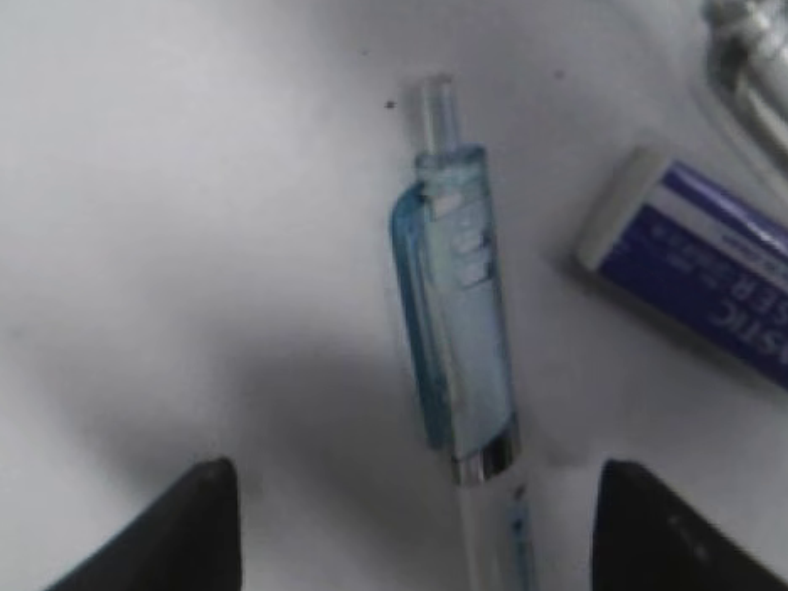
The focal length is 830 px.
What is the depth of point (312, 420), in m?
0.139
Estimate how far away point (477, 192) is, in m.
0.122
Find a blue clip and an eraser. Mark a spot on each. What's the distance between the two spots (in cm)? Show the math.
Blue clip: pixel (416, 300), depth ≈ 12.7 cm
Eraser: pixel (741, 280), depth ≈ 12.4 cm
Difference across the image ≈ 4.8 cm
Depth difference = 12.7 − 12.4 = 0.3 cm
Distance = √(difference across the image² + depth difference²) = √(4.8² + 0.3²) = 4.8 cm
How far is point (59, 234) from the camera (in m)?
0.128
